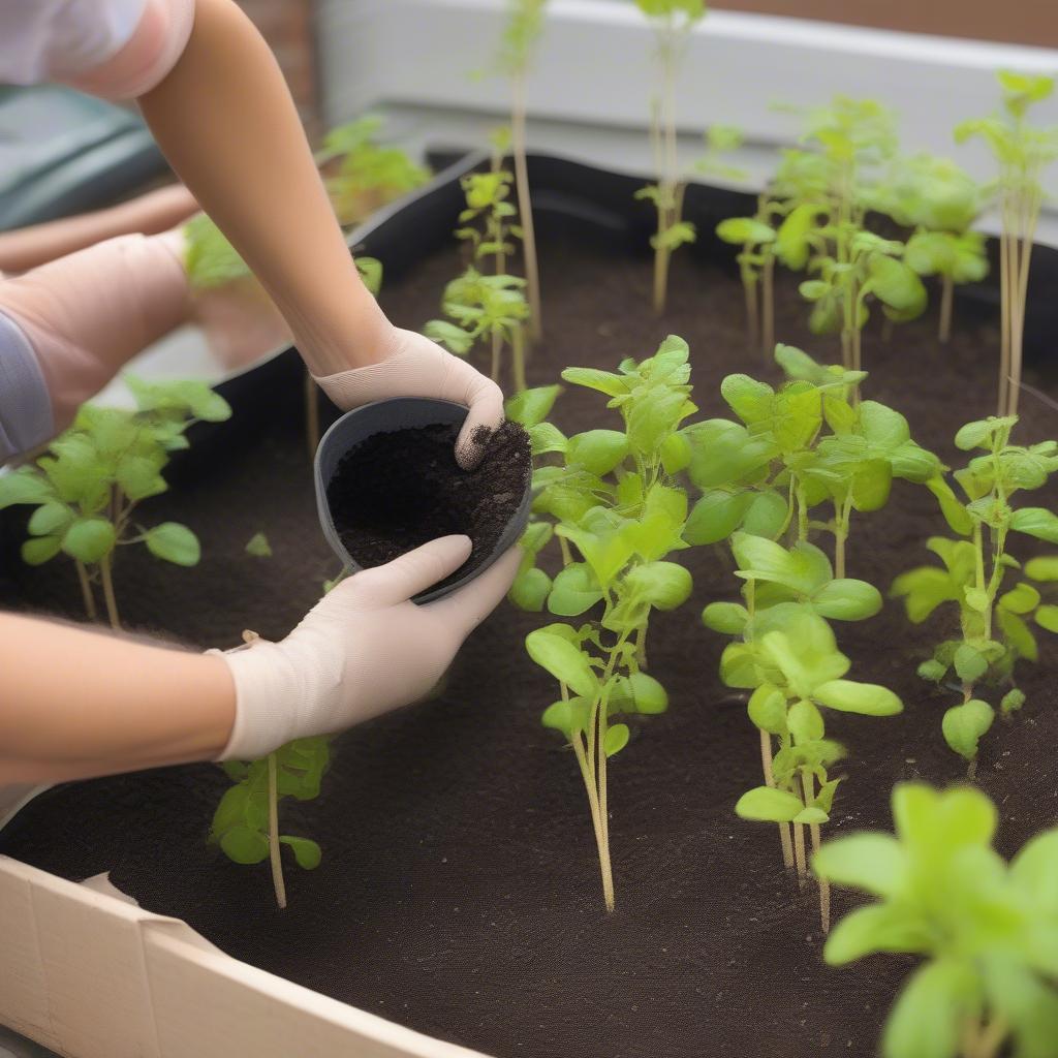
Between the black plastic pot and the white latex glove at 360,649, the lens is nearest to the white latex glove.
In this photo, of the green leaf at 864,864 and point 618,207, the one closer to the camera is the green leaf at 864,864.
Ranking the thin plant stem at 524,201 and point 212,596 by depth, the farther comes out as the thin plant stem at 524,201.
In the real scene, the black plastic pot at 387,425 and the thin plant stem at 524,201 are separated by 41.3 cm, point to point.
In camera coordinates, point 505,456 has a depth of 108.0 cm.
